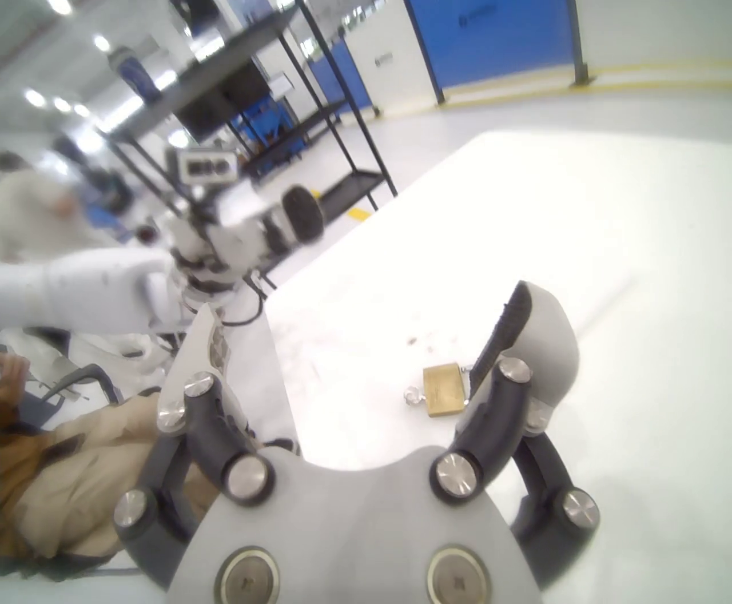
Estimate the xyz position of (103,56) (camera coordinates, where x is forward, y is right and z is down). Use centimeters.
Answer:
(360.6, -384.3, -345.7)

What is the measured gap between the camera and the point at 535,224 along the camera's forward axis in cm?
33.3

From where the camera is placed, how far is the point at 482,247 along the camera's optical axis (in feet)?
1.16

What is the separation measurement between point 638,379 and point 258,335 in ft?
5.95

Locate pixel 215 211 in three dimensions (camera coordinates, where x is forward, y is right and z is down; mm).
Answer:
(268, -145, -77)

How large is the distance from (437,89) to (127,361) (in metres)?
3.47

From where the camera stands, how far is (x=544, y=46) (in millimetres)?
1837

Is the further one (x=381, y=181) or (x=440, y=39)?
(x=440, y=39)

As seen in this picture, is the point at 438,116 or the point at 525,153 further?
the point at 438,116

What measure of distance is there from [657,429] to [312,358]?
33.4cm

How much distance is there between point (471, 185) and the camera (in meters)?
0.45

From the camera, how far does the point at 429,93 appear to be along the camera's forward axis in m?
2.96

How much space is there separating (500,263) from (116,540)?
0.85m

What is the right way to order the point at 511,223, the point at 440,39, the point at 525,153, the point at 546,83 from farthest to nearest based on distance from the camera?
the point at 440,39 → the point at 546,83 → the point at 525,153 → the point at 511,223

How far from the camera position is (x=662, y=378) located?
0.589 feet

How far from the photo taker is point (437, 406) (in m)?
0.24

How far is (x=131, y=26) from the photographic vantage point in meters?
3.59

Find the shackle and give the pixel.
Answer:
(467, 369)
